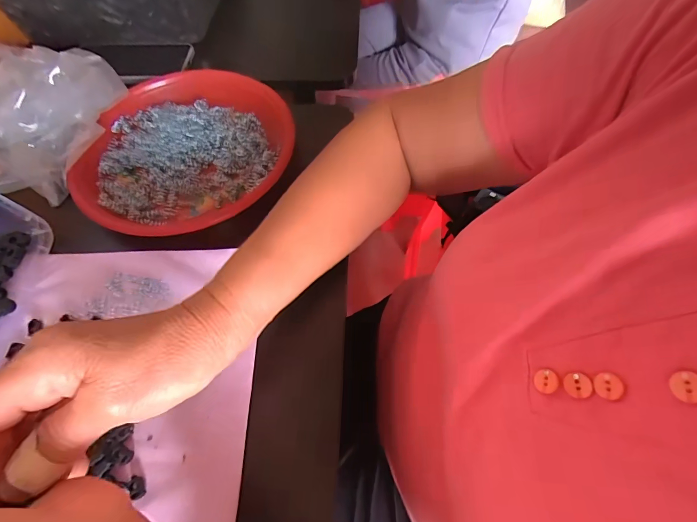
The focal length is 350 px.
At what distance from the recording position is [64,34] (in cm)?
48.4

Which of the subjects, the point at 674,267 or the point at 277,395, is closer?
the point at 674,267

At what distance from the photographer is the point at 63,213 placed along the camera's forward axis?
1.262 ft

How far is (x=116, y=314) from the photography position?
317mm

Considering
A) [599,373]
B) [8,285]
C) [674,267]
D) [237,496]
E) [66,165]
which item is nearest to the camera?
[674,267]

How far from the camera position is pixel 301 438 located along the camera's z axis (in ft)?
1.347

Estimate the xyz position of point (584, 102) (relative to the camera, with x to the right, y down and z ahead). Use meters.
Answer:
(0.128, -0.086, 0.190)

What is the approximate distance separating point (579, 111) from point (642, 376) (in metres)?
0.138

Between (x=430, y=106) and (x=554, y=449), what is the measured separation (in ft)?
0.794

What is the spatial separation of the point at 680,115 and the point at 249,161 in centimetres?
35.1

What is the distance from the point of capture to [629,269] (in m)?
0.162

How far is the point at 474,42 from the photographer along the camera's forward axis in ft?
2.271

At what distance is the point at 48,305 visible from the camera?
0.324m

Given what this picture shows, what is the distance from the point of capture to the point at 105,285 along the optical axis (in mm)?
328

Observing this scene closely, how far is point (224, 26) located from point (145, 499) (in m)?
0.811

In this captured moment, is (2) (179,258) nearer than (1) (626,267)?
No

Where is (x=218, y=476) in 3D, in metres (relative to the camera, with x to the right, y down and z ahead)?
(-0.094, 0.156, 0.254)

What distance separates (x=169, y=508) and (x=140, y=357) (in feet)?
0.496

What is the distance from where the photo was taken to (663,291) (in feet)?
0.505

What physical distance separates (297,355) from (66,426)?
321 mm

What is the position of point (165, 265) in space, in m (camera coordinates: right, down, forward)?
(-0.175, 0.004, 0.336)

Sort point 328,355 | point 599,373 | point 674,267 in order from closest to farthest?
point 674,267 → point 599,373 → point 328,355

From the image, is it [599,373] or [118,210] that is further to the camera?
[118,210]
